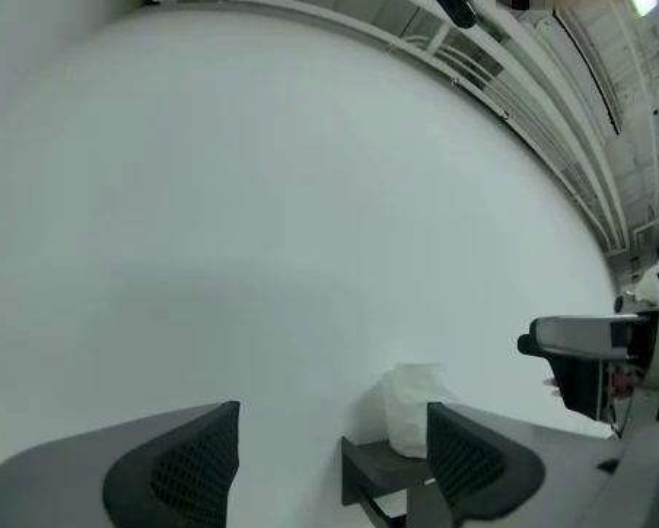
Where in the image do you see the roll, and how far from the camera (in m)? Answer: (413, 404), 0.170 meters
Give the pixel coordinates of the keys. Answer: I can't tell, because I don't see any keys.
